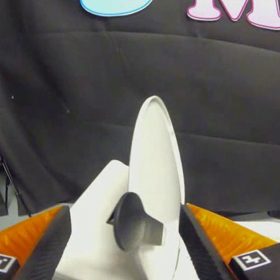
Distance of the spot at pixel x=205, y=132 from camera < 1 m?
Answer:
Yes
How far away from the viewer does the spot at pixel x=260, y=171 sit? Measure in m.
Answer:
0.829 m
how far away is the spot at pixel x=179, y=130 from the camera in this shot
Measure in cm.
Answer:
82.1 cm
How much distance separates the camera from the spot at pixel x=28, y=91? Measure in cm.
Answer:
87.8 cm
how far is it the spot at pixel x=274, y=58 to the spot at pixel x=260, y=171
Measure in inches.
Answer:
20.6 in
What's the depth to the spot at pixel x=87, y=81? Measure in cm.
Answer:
80.8 cm
